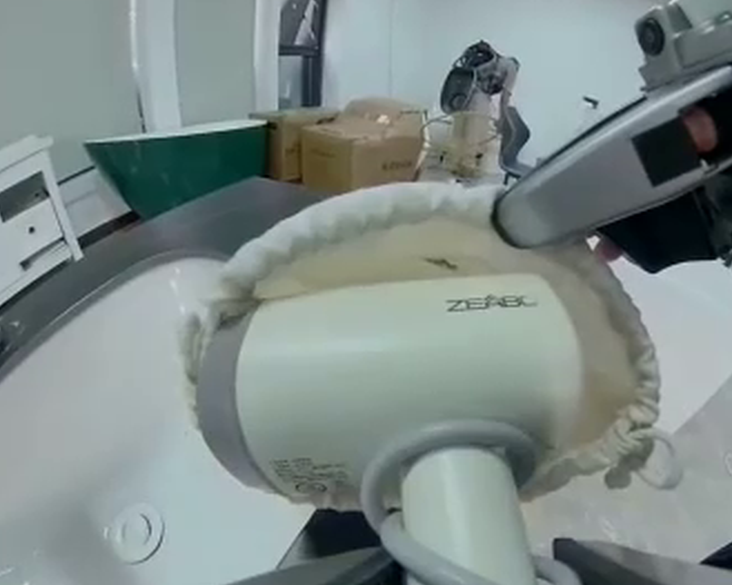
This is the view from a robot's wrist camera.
With the hair dryer located at <406, 374> set to zero depth, the spot at <704, 381> sits at 67 cm.
With the spot at <612, 457> set to zero depth, the spot at <552, 94> sits at 326 cm.
With the spot at <648, 512> set to zero depth, the spot at <706, 339> sits at 14 cm.
With the spot at <592, 514> set to zero depth, the spot at <341, 116> sits at 200 cm.
